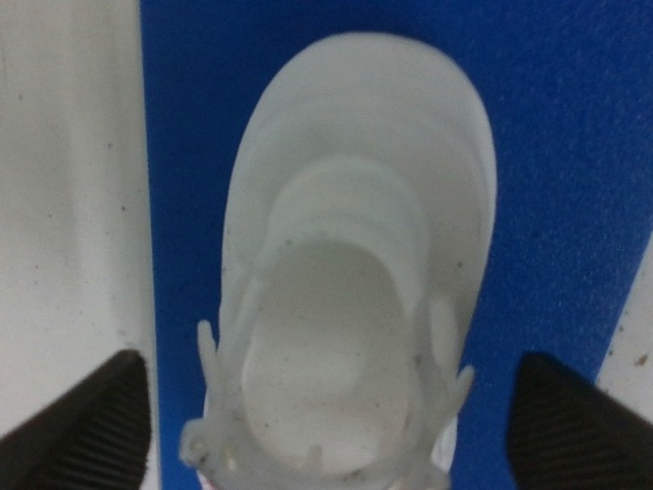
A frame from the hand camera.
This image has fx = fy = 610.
mat visible? yes
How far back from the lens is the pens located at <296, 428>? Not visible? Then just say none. none
